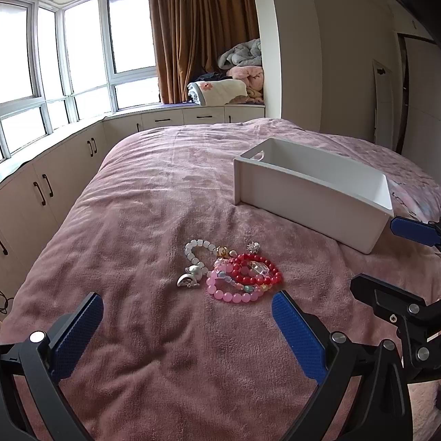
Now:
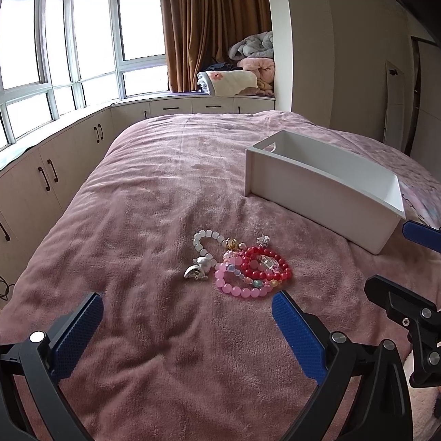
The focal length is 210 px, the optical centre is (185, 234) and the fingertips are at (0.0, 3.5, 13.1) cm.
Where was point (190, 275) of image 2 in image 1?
[182, 283]
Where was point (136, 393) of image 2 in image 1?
[133, 397]
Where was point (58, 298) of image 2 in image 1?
[57, 309]
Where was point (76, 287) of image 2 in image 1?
[74, 299]
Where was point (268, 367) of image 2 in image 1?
[261, 368]
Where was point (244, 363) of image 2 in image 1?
[237, 365]
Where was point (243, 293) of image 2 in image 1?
[235, 298]
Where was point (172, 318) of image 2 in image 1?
[166, 324]
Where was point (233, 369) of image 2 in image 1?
[226, 372]
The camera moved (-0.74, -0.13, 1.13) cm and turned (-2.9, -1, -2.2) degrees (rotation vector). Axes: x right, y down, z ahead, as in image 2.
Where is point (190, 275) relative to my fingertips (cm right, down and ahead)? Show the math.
Match in image 1: (182, 283)
Lens distortion: small
With the camera's turn undone = (182, 283) rotated by (2.9, 1, 2.2) degrees = (184, 272)
Disparity in x = 184 − 190 = -6 px, too small to triangulate
Depth ≈ 26.5 cm
Right of the camera = (x − centre x) × depth / focal length = (190 − 185) × 26.5 / 210 = 0.6 cm
Down from the camera = (y − centre y) × depth / focal length = (275 − 234) × 26.5 / 210 = 5.2 cm
Offset = (right, down, depth) − fingertips = (0.6, 5.2, 26.5) − (0.0, 3.5, 13.1) = (0.6, 1.7, 13.4) cm
Between the fingers? no
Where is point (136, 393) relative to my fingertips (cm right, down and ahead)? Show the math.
Match in image 1: (133, 397)
Lens distortion: too large to triangulate
Depth ≈ 15.9 cm
Right of the camera ≈ -4.9 cm
Down from the camera ≈ 15.6 cm
Offset = (right, down, depth) − fingertips = (-4.9, 15.6, 15.9) − (0.0, 3.5, 13.1) = (-4.9, 12.1, 2.8) cm
Between the fingers? no
